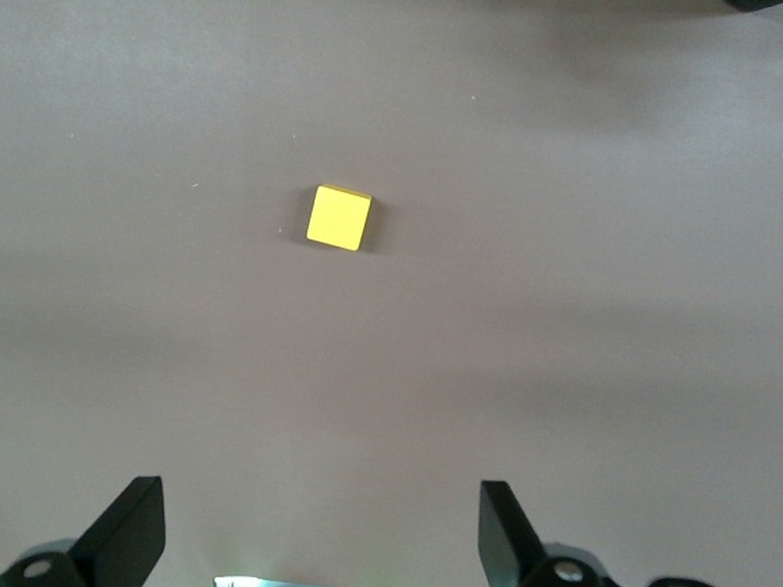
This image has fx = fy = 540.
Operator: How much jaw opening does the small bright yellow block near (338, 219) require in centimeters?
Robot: About 4.8 cm
